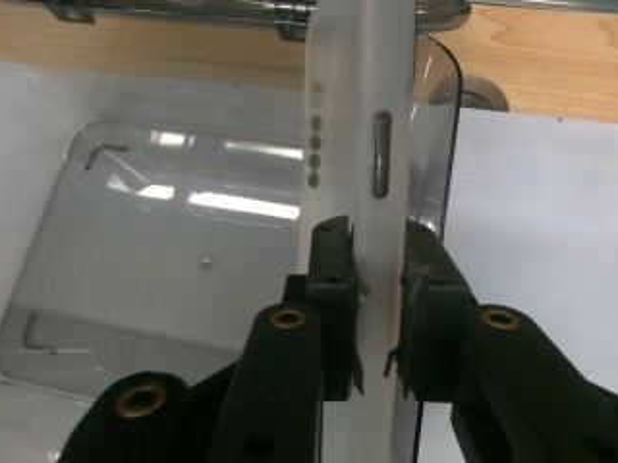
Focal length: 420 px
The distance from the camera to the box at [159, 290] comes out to 24.2 cm.
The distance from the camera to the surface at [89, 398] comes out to 23.0 cm.
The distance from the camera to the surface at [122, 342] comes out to 23.6 cm.
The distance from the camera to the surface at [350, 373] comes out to 8.1 cm.
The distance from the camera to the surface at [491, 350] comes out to 6.3 cm.
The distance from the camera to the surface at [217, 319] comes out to 23.2 cm.
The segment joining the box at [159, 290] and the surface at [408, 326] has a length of 19.2 cm.
